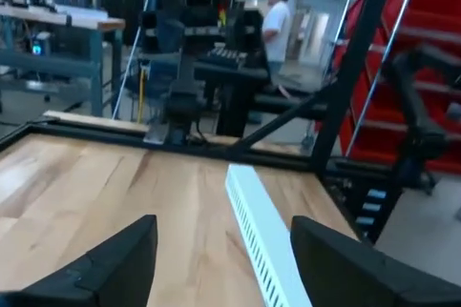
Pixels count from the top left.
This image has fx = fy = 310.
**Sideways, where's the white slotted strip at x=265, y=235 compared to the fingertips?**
It comes to 3.6 in to the right.

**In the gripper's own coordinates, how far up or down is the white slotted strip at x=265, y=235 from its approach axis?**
The gripper should go 7.4 in down.

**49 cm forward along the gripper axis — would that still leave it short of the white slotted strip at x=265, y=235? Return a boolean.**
false

